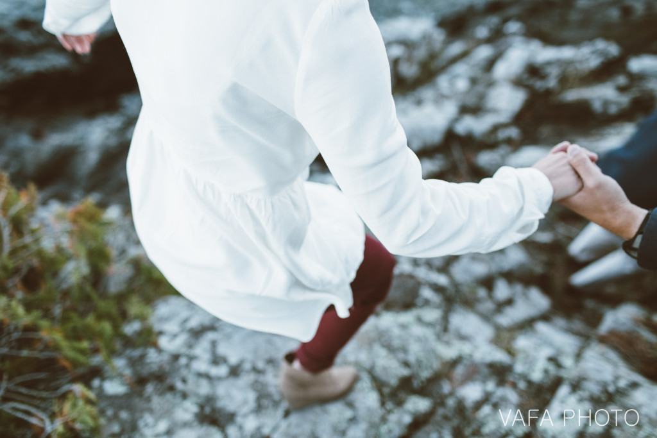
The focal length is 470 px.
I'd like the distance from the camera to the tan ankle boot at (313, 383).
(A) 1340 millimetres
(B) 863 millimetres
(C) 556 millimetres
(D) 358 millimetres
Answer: A
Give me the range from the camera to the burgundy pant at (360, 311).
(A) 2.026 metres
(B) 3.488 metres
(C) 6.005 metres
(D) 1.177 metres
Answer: D
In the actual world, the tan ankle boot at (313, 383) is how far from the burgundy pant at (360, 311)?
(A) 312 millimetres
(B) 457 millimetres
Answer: A
